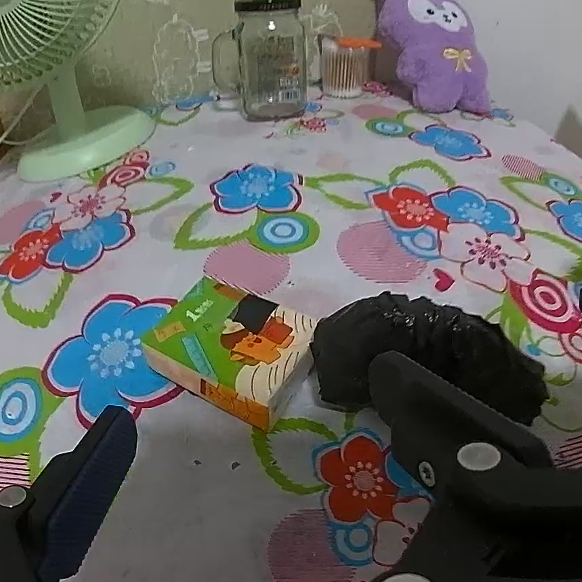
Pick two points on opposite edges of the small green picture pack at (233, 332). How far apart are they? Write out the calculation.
Actual span ~ 5.6 cm
Edges: (200, 396), (253, 295)
Span in pixels = sqrt((253 - 200)**2 + (396 - 295)**2) = 114 px
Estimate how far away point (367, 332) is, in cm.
16.2
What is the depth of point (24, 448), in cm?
17.0
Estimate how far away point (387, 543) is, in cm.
13.9
